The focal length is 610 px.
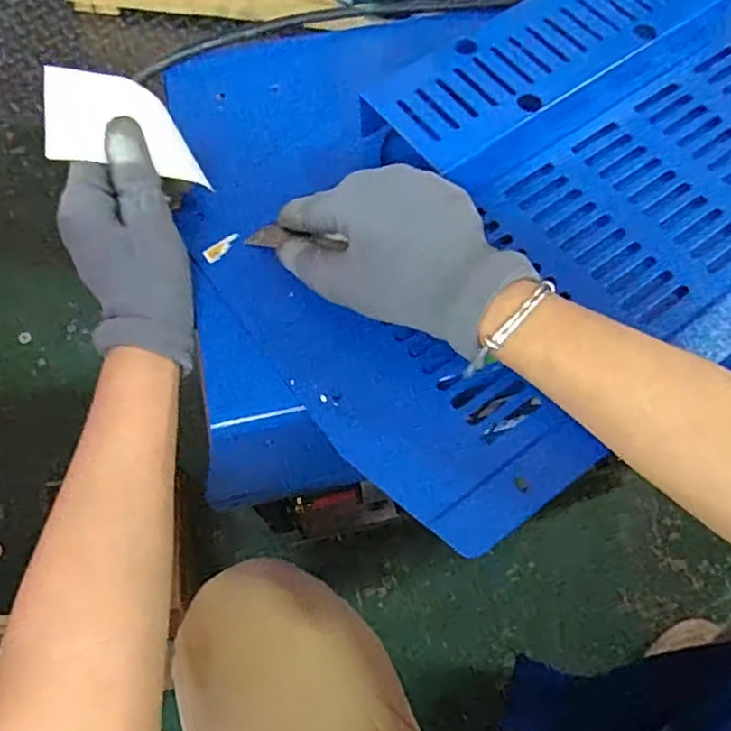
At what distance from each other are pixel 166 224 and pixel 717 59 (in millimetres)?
407

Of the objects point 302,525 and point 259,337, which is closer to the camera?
point 259,337

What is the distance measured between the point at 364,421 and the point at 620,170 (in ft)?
0.795

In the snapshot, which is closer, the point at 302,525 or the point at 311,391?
the point at 311,391

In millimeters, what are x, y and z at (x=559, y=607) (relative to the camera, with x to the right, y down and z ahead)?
(248, 310, 776)

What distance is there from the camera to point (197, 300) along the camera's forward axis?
372 millimetres

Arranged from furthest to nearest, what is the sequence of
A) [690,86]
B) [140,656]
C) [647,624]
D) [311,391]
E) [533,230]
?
1. [647,624]
2. [690,86]
3. [533,230]
4. [311,391]
5. [140,656]

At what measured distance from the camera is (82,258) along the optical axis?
347mm

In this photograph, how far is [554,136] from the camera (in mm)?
399

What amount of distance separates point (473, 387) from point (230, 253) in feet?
0.566

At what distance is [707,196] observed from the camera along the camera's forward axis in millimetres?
396

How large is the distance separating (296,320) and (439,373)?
0.091 meters

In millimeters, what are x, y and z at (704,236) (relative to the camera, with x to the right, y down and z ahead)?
(211, -80, 383)

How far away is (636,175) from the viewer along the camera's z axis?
406mm

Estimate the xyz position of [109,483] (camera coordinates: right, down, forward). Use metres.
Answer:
(-0.122, 0.056, 0.291)

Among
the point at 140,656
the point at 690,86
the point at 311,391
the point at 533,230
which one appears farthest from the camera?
the point at 690,86

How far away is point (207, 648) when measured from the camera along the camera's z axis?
1.194ft

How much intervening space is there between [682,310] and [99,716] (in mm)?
365

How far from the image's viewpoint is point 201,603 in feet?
1.309

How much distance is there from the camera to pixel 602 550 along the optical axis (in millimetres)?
794

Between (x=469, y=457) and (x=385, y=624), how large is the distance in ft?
1.671

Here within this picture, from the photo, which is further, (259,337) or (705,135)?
(705,135)

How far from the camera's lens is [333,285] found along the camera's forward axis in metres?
0.327
